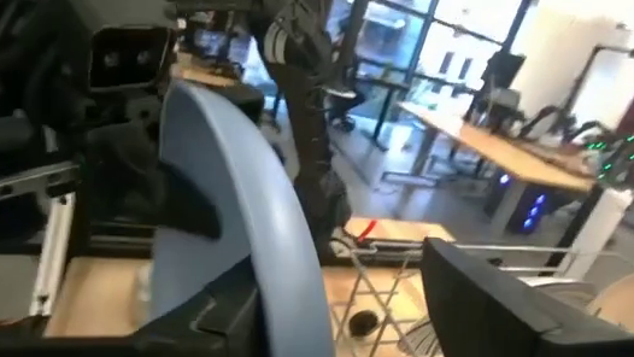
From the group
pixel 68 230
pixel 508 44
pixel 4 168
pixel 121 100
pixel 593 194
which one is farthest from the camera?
pixel 508 44

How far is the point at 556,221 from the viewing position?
3641 millimetres

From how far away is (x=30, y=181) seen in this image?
19.6 centimetres

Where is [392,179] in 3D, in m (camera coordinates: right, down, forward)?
(0.739, 0.006, 3.825)

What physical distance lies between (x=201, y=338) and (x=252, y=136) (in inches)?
1.95

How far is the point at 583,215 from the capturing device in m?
1.725

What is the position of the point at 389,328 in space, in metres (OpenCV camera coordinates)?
(0.110, 0.226, 0.581)

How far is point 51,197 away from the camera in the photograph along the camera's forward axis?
21.2cm

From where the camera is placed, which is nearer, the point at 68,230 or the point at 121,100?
the point at 121,100

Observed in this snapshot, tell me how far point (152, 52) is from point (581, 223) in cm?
199.7

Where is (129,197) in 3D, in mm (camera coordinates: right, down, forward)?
(-103, 10, 219)

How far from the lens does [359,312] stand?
54.6cm

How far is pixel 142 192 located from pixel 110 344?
0.638 feet

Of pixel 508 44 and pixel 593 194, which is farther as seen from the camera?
pixel 508 44

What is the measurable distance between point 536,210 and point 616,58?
6.010 ft

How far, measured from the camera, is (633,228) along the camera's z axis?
14.249ft

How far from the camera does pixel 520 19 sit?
162.05 inches

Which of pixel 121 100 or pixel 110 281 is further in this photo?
pixel 110 281

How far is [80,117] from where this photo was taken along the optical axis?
21.6 centimetres

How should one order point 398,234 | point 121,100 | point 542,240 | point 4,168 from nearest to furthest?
point 4,168, point 121,100, point 398,234, point 542,240

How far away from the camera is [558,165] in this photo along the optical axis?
3.062 metres

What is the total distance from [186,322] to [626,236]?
5.068 metres

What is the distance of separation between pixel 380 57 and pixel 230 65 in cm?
238.0
